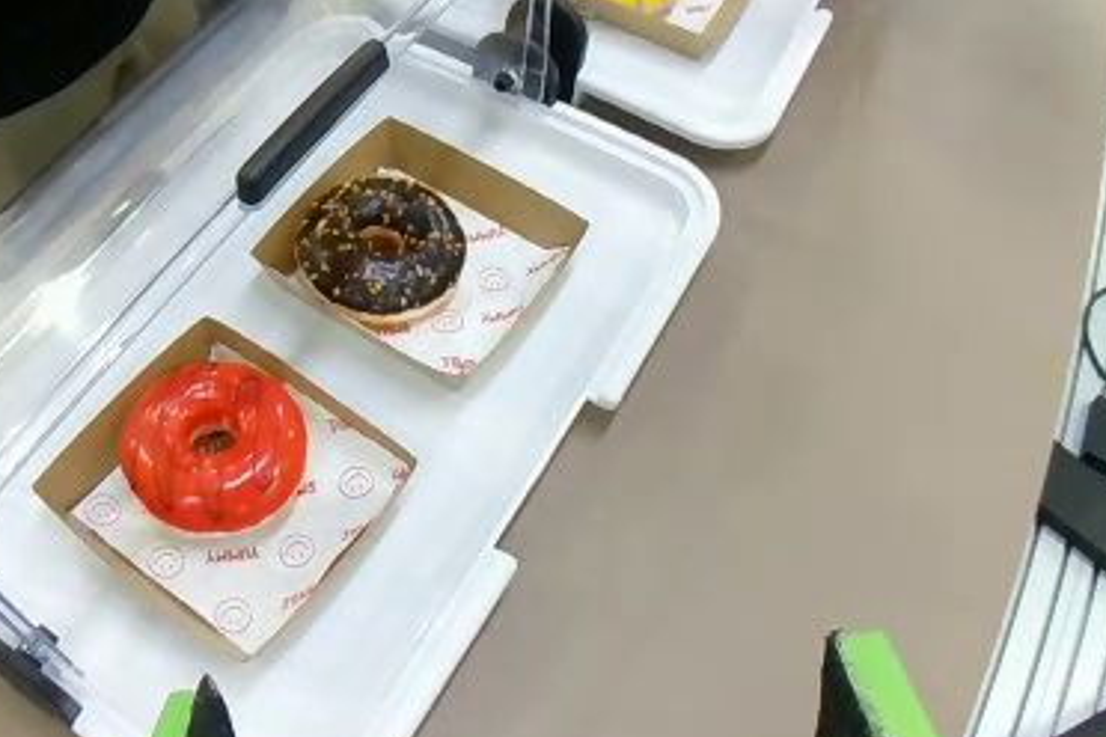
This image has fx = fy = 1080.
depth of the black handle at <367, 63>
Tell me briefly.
421 mm, roughly.
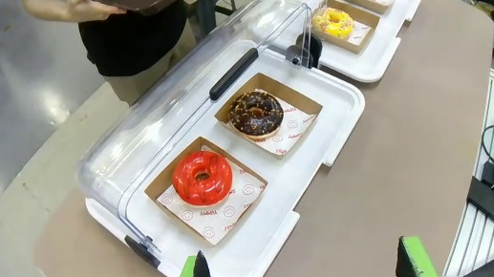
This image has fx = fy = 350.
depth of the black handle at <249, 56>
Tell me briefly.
420 mm, roughly.
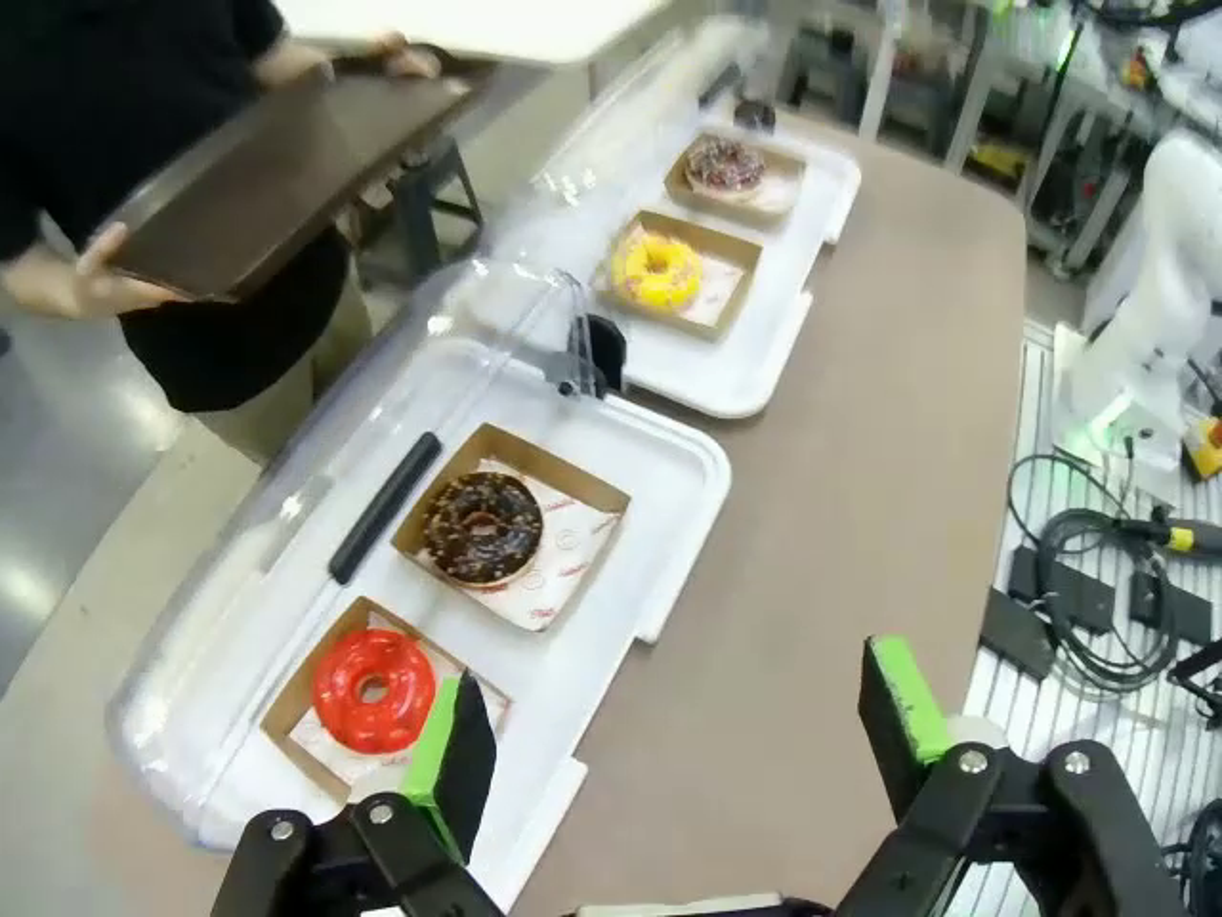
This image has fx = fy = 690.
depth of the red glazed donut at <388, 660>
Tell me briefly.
455 mm, roughly.
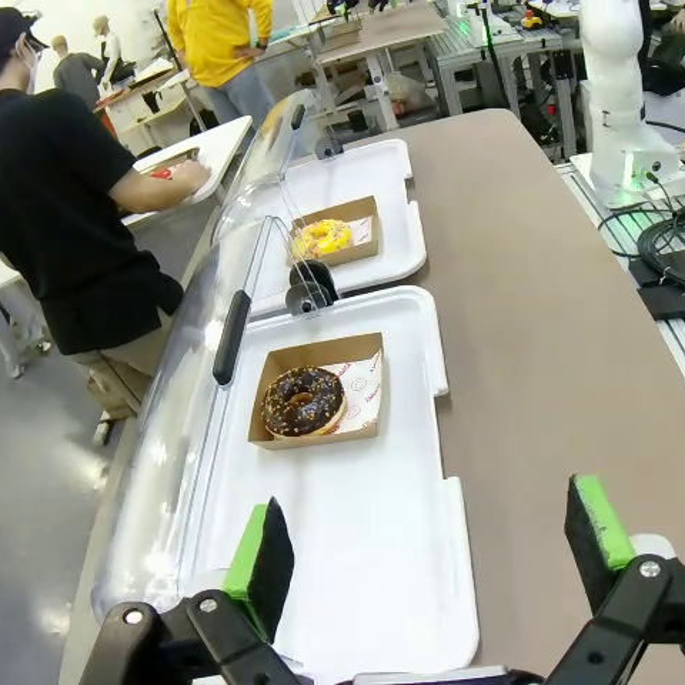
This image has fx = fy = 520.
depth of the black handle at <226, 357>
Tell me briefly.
356 mm, roughly.
